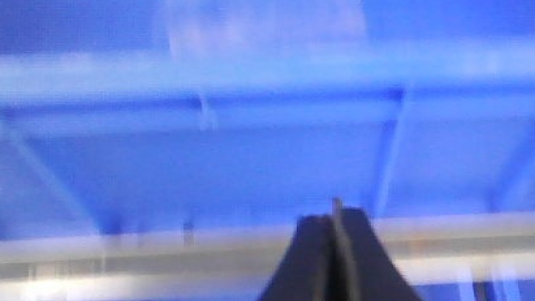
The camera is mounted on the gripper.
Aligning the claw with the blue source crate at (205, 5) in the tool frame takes 8.4 centimetres left and 3.0 centimetres down.
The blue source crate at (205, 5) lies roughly 33.7 centimetres from the fingertips.
